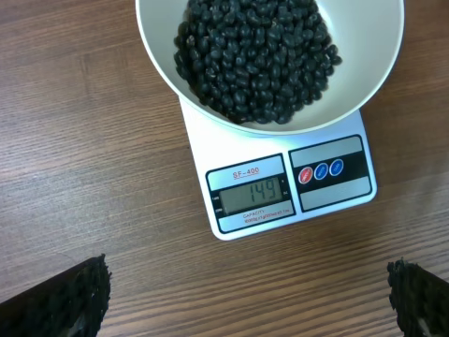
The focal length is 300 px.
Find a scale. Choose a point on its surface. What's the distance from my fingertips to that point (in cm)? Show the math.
Where the fingertips would meet: pixel (254, 276), depth ≈ 9.5 cm
Scale: pixel (280, 179), depth ≈ 26.3 cm
Forward = object depth − fingertip depth = 26.3 − 9.5 = 16.8 cm
Right of the fingertips ≈ 2.0 cm
Down from the fingertips ≈ -2.5 cm
Straight-line distance = √(forward² + right² + down²) = √(16.8² + 2.0² + (-2.5)²) = 17.1 cm
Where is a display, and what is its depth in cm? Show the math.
Pixel: (257, 193)
Edge pixels: (221, 203), (279, 188)
Span in pixels = √((279 − 221)² + (203 − 188)²) = 60 px
True span ≈ 5.1 cm
Distance = focal length × true span / span in pixels = 300 × 5.1 / 60 = 25.5 cm
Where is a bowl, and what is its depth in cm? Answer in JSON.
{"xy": [365, 21], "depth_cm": 22.6}
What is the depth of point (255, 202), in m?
0.261
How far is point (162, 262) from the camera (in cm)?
26.7
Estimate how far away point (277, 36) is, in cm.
22.8
